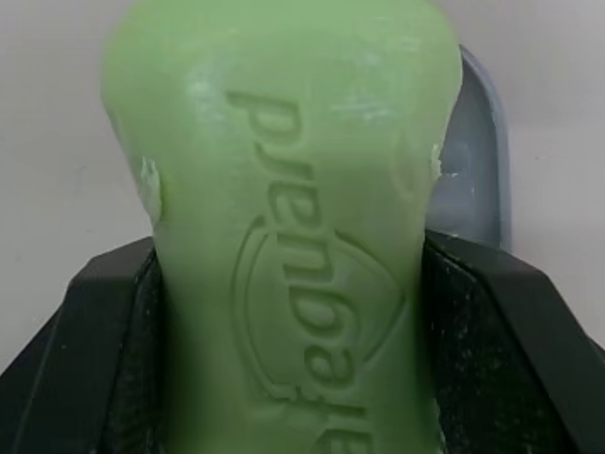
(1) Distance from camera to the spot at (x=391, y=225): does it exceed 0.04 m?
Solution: Yep.
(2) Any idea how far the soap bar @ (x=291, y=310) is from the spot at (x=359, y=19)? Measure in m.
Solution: About 0.037 m.
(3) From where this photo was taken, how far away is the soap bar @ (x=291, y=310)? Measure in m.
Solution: About 0.079 m.
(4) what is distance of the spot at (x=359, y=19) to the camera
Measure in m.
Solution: About 0.082 m.
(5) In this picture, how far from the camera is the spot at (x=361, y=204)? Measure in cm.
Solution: About 8.0 cm.
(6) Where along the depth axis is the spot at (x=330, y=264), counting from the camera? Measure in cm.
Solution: About 7.9 cm.
